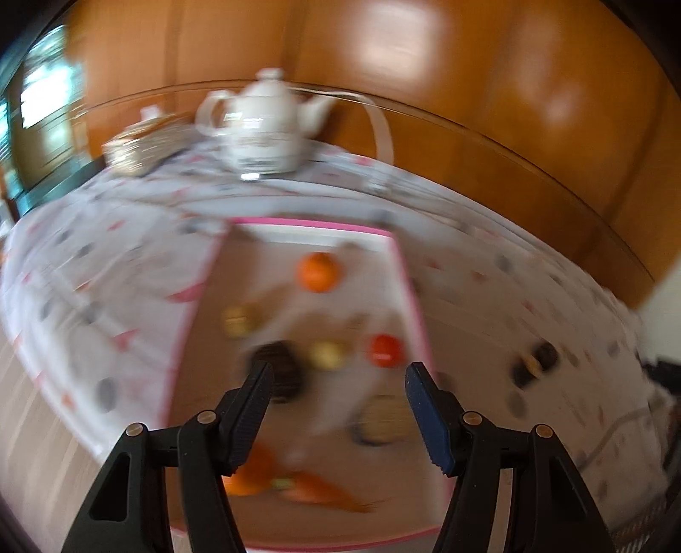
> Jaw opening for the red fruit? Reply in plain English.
Somewhere near 3.0 centimetres.
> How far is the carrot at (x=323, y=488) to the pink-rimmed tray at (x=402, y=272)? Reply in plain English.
The distance is about 20.9 centimetres.
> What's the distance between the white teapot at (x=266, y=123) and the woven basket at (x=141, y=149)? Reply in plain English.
Straight line: 28.2 centimetres.
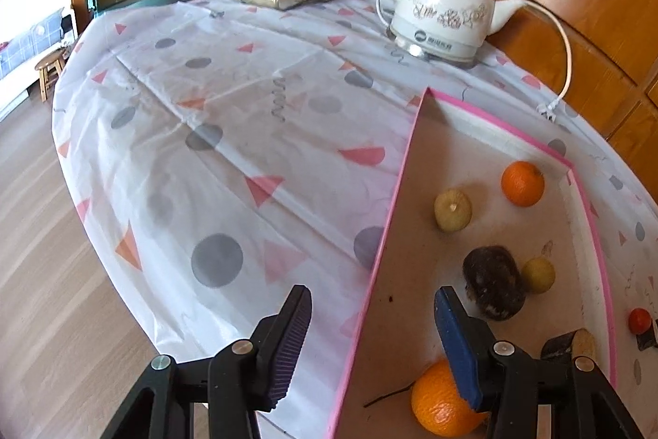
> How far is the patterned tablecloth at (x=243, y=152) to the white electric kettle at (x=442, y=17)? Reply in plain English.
The distance is about 33.0 centimetres.
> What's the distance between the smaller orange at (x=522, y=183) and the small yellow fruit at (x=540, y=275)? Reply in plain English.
Straight line: 7.8 centimetres.
